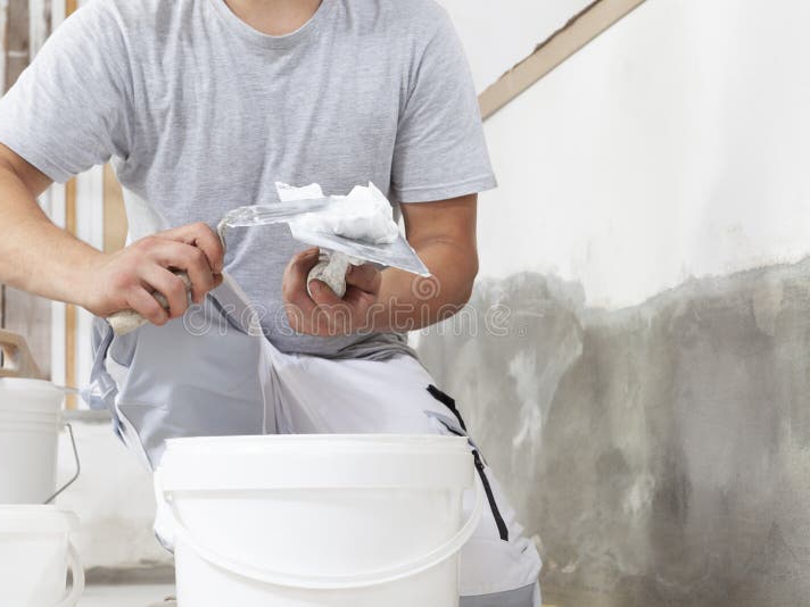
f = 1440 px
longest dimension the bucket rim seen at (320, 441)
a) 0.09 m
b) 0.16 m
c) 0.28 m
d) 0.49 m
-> c
